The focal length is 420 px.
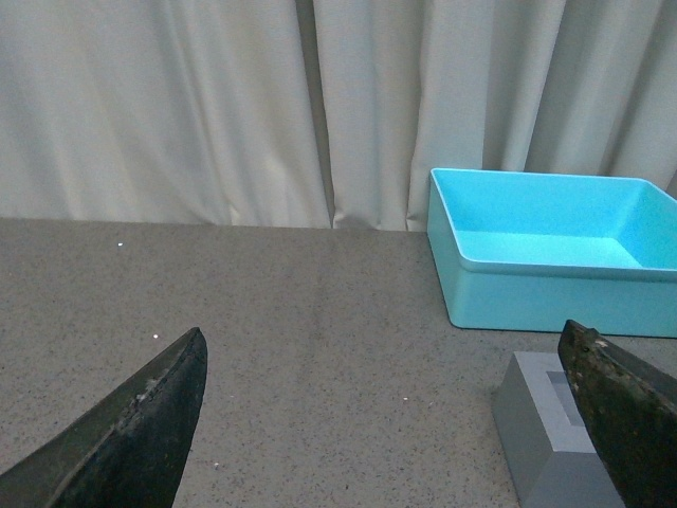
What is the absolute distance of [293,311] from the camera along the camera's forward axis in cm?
51.2

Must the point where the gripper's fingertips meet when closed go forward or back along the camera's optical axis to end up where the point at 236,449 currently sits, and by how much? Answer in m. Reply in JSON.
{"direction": "forward", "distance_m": 0.259}

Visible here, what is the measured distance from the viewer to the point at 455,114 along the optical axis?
0.568 m

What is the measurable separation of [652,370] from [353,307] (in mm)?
445

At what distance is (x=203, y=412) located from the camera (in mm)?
391

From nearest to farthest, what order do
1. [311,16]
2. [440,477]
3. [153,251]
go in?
[440,477]
[311,16]
[153,251]

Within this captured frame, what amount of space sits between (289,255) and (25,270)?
0.357 m

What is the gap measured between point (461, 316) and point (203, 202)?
1.392 ft

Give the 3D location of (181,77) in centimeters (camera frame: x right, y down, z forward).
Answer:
(-20.8, -24.4, 55.9)

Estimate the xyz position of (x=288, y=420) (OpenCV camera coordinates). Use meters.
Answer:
(-0.045, 0.147, 0.386)

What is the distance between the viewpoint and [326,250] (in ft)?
2.065

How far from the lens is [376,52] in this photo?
53.4 cm

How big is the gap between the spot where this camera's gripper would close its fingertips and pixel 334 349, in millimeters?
369

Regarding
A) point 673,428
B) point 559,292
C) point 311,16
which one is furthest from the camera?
point 311,16

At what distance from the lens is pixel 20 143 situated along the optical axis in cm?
60.8

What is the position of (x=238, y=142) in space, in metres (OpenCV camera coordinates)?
(-0.142, -0.169, 0.604)

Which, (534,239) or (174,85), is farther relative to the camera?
(534,239)

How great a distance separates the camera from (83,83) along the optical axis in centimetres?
56.0

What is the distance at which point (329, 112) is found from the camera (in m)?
0.550

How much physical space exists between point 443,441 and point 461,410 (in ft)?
0.137

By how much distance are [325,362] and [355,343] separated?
0.044 m

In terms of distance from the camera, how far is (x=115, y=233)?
655 mm

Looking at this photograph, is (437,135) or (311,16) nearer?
(311,16)

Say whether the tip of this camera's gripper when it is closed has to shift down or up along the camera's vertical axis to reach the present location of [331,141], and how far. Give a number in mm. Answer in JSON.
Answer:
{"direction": "up", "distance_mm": 181}

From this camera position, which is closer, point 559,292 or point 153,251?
point 559,292

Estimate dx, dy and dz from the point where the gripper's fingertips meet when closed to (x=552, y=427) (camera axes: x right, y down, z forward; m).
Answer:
(0.142, 0.100, 0.195)

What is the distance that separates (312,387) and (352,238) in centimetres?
29.3
